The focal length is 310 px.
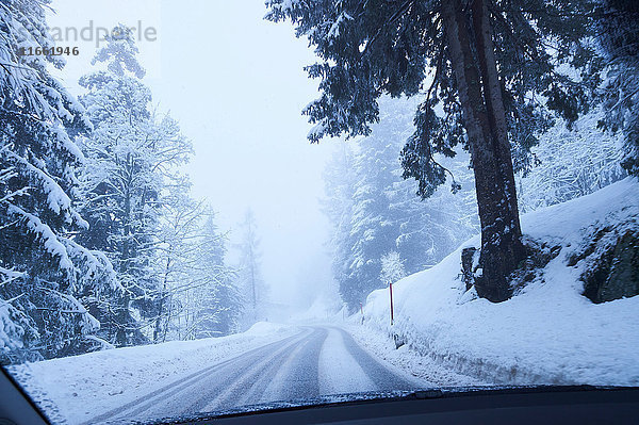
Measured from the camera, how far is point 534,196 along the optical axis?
68.7ft

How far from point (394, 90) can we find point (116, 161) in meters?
11.9

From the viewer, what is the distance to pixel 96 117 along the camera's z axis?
44.1 feet

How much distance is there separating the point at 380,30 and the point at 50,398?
368 inches

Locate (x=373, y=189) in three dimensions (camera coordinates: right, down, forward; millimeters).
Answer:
(4572, -1992, 26219)

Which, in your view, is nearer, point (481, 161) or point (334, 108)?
point (481, 161)

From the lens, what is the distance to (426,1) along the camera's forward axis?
744 cm

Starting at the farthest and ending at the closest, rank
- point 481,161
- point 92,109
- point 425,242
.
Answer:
1. point 425,242
2. point 92,109
3. point 481,161

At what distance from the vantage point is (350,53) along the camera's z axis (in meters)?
6.96

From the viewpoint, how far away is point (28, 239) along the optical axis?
267 inches

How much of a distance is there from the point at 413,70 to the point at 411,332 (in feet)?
23.8

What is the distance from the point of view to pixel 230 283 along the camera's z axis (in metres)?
30.0

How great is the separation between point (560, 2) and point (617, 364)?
362 inches

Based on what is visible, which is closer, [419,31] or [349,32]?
[349,32]

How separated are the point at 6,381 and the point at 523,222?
10.2 meters

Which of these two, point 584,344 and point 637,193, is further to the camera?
point 637,193

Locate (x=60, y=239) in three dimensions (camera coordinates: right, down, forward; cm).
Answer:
(-665, 68, 791)

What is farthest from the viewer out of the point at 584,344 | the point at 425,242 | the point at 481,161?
the point at 425,242

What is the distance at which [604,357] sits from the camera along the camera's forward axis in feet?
10.8

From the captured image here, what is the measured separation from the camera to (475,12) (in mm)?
7012

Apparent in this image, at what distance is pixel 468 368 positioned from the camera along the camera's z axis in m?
4.85

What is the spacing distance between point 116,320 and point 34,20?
10543mm

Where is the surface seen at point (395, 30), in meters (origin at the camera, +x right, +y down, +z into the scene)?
(1.86, -4.44, 7.52)
